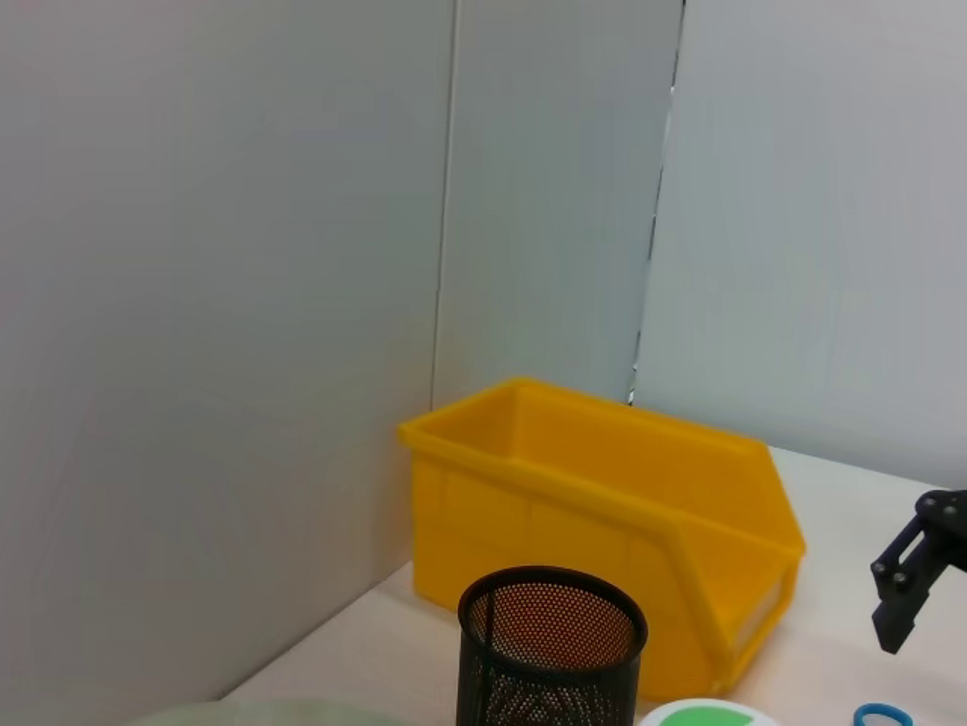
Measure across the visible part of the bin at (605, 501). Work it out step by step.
Actual size ~ 24.2 cm
Edge pixels: (411, 494), (791, 598)
Apparent size = sqrt((791 - 411)**2 + (598 - 494)**2) = 394 px
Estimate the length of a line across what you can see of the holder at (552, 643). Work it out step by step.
Actual size ~ 7.7 cm
Edge pixels: (461, 645), (644, 645)
Apparent size = 644 - 461 = 183 px
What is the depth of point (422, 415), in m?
0.622
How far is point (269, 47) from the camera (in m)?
0.428
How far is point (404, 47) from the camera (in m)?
0.516
